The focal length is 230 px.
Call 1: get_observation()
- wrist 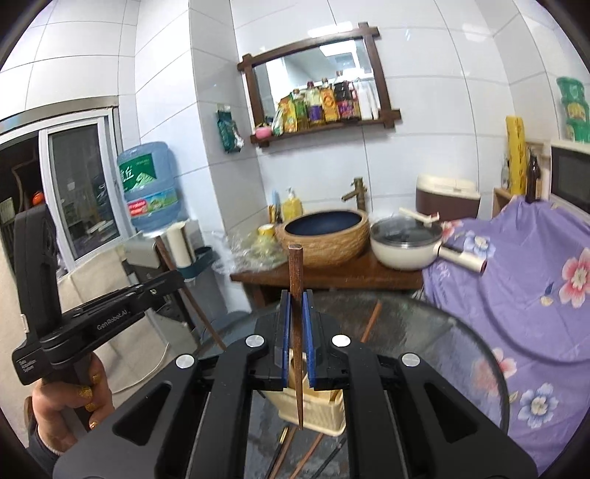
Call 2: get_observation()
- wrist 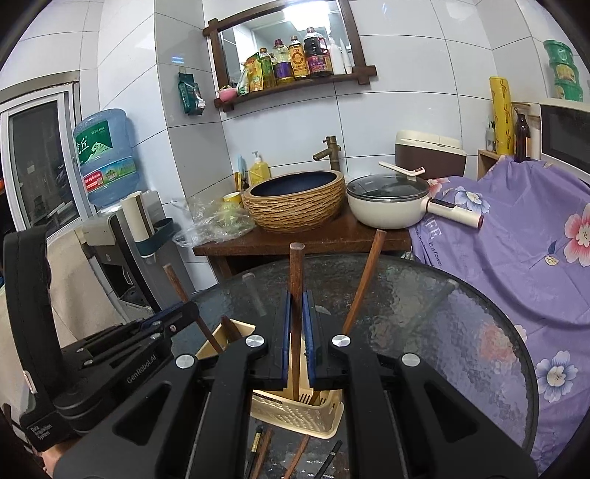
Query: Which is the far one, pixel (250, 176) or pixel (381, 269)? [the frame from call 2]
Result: pixel (250, 176)
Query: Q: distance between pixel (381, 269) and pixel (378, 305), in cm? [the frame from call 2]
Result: 12.3 cm
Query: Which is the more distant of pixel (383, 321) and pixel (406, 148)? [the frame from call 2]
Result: pixel (406, 148)
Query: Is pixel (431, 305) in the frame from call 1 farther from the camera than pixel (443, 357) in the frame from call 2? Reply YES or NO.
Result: YES
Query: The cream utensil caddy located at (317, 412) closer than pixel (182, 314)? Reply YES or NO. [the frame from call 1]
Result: YES
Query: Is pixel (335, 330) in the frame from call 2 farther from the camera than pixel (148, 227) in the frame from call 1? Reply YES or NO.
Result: NO
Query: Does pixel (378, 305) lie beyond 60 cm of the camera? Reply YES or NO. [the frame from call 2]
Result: NO
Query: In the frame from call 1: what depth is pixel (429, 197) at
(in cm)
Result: 77.5 cm
